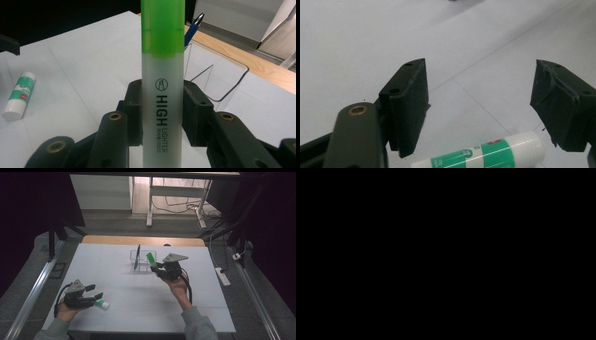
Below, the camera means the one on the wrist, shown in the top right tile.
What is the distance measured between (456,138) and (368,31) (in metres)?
0.17

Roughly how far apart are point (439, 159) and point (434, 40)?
0.490 feet

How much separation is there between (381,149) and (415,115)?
3.0cm

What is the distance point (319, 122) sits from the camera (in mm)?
181

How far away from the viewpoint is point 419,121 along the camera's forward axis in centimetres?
9.7

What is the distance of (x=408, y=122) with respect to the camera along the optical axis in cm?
8.3

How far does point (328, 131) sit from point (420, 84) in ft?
0.40

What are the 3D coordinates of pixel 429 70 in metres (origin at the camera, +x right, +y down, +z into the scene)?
(-0.019, -0.015, 0.218)

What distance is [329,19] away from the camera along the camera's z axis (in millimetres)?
264

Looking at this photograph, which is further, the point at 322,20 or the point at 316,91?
the point at 322,20

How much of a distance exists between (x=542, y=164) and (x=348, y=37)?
243 mm

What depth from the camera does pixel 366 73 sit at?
214mm

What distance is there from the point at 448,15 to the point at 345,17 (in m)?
0.13

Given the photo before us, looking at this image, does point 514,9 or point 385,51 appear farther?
point 514,9

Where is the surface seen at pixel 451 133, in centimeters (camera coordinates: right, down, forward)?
(0.3, 4.3, 17.5)

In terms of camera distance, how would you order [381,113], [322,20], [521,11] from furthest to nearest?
[521,11]
[322,20]
[381,113]

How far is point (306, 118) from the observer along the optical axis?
183mm

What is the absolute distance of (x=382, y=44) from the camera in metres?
0.24

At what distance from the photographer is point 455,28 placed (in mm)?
259

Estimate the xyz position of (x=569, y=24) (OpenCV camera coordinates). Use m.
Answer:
(0.169, -0.083, 0.269)

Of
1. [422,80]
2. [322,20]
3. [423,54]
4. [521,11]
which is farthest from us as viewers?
[521,11]

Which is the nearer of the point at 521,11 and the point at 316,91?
the point at 316,91

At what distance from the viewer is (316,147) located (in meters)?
0.07
